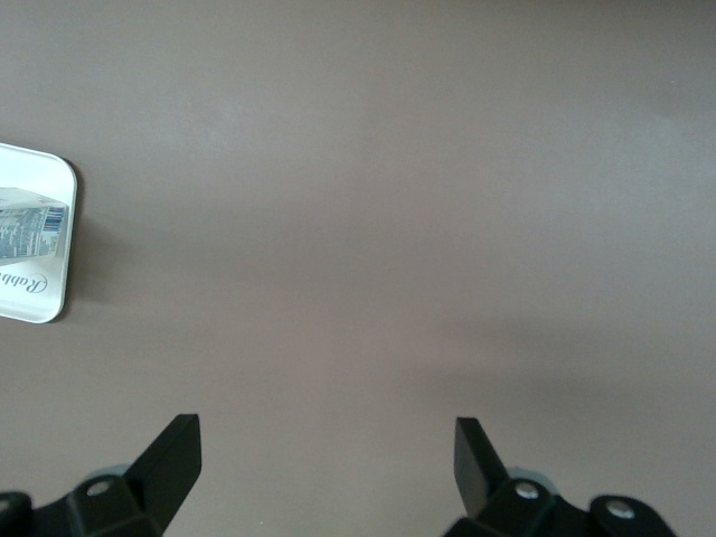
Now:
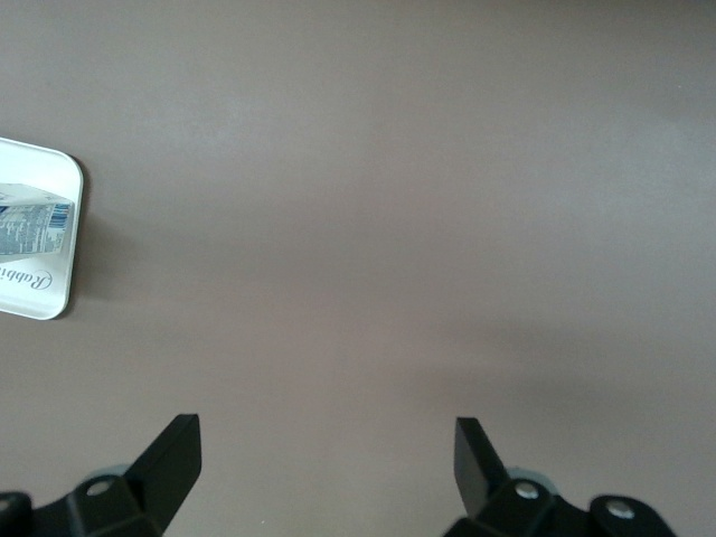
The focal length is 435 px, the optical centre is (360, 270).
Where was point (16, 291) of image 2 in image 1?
[11, 295]
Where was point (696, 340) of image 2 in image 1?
[693, 336]
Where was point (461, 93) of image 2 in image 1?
[454, 91]
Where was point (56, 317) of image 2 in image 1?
[52, 320]
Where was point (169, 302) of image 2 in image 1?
[165, 304]
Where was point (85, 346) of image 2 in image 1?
[81, 349]
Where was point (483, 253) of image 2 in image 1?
[478, 251]
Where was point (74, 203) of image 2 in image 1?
[68, 206]
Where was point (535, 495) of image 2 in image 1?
on the gripper
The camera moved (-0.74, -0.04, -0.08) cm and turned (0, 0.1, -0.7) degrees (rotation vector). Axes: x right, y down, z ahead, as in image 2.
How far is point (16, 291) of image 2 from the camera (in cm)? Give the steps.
In image 1: (11, 295)
Lens distortion: small
With the camera's turn undone = (11, 295) rotated by (0, -0.1, 0.7) degrees = (9, 291)
Shift in x = 9 - 16 = -7 px, too small to triangulate
Depth ≈ 56.1 cm
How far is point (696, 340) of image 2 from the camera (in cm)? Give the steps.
In image 1: (693, 336)
Lens distortion: small
With the camera's turn undone = (693, 336) rotated by (0, -0.1, 0.7) degrees = (691, 340)
Shift in x = 691 - 696 = -5 px, too small to triangulate
Depth ≈ 54.9 cm
